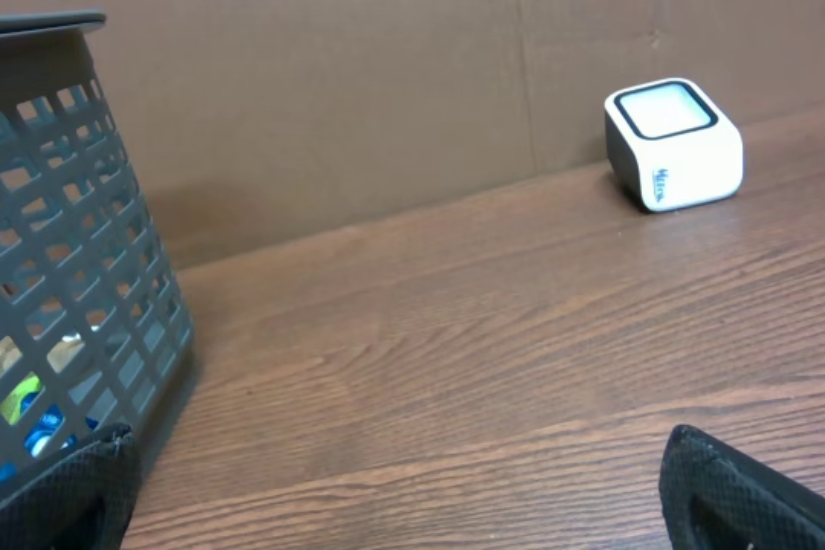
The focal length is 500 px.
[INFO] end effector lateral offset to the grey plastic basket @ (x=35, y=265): 0.19 meters left
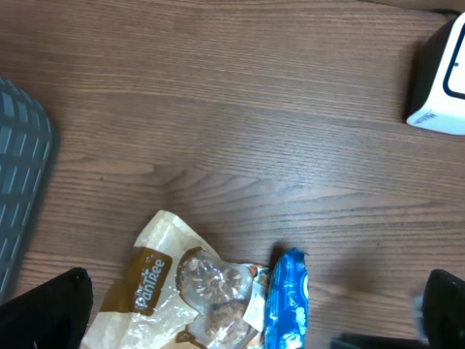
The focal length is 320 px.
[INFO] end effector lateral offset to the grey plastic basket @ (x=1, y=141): 0.22 meters left
